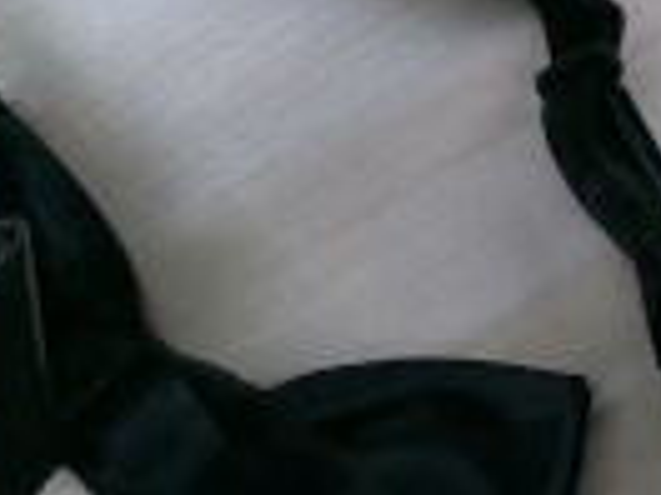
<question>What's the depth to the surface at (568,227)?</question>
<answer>It's roughly 13.6 cm from the lens.</answer>
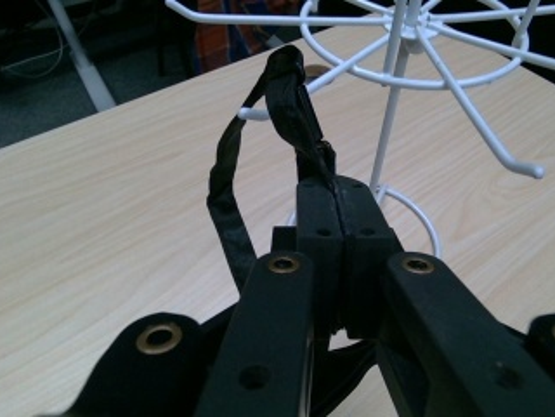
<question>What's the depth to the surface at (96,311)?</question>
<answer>It's roughly 30.6 cm from the lens.</answer>
